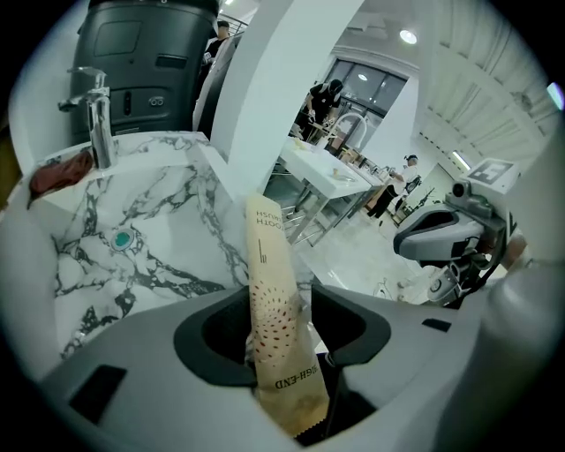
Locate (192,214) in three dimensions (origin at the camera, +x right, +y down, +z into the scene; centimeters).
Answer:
(-23.0, -2.3, 30.2)

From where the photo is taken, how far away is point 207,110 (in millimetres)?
679

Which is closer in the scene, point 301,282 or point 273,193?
point 301,282

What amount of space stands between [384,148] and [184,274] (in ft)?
18.549

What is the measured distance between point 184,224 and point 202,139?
20.6cm

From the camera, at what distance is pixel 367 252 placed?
1.686 m

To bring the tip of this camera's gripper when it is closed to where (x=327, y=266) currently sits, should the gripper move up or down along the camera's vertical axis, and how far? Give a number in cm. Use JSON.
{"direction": "down", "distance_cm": 38.0}

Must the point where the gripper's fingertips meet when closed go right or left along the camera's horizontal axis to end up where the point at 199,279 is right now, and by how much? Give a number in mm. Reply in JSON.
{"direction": "left", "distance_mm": 165}

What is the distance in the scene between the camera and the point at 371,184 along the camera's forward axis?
1.314 m

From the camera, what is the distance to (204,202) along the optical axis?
0.259 meters

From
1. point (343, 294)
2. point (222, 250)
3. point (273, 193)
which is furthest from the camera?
point (273, 193)

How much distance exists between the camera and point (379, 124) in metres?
3.429

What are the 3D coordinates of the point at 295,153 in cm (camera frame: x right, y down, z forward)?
(5.1, -27.6, 49.0)

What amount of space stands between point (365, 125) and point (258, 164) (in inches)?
26.79

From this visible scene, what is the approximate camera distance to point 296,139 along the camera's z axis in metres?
0.690

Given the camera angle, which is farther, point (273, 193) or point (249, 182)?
point (273, 193)

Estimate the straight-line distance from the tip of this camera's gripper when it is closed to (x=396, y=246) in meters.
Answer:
0.124

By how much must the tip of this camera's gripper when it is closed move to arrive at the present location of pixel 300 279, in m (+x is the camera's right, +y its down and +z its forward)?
(0.011, 0.005, 0.021)

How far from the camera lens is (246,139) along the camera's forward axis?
1.245ft

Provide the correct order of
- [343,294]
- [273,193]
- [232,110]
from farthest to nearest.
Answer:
[273,193] > [232,110] > [343,294]

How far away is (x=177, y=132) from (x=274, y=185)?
3.390 ft

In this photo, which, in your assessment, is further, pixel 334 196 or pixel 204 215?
pixel 334 196

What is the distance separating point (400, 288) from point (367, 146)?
4.670 m

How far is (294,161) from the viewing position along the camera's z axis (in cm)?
49.9

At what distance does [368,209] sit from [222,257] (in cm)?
336.1

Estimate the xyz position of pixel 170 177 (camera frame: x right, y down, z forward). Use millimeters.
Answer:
(-236, -96, 226)

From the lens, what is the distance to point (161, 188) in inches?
8.92
